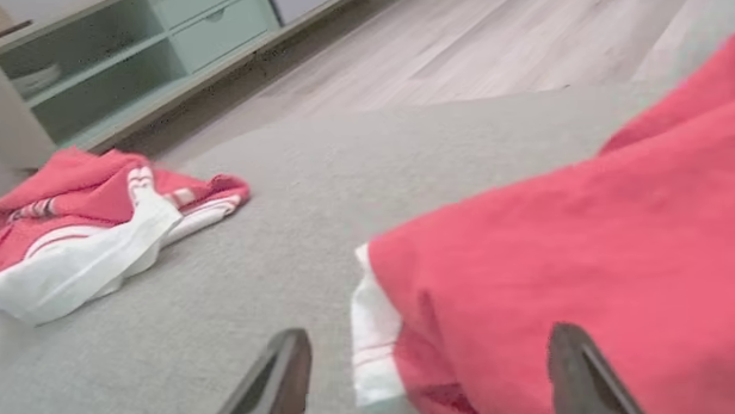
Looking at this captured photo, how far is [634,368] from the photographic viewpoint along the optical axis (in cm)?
11.4

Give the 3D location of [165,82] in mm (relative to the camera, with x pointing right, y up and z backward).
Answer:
(-708, 427, -2237)

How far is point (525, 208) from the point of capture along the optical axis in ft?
0.519

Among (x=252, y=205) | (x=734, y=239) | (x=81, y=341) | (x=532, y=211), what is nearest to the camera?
(x=734, y=239)

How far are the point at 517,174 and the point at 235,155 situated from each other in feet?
1.062

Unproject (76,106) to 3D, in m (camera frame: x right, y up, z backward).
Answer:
(-0.928, 0.312, -2.041)

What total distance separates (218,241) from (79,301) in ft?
0.305

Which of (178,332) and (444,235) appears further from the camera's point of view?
(178,332)

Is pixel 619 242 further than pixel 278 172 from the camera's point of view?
No

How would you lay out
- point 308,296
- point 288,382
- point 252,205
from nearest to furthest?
point 288,382 → point 308,296 → point 252,205

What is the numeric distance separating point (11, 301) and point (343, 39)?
2447mm

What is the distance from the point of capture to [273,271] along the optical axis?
31.2 cm

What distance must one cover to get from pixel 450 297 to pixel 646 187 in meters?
0.056

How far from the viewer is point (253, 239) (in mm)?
357

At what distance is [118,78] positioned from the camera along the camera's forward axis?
2.146 m

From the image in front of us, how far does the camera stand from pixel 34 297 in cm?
36.8

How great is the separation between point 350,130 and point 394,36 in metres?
2.038

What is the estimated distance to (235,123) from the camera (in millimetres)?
2158

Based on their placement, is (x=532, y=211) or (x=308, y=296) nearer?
(x=532, y=211)

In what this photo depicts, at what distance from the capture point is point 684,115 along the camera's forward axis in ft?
0.647

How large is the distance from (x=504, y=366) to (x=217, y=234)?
0.289 metres

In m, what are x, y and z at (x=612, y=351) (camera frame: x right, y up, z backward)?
(0.052, -0.031, -0.119)

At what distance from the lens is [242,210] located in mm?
408
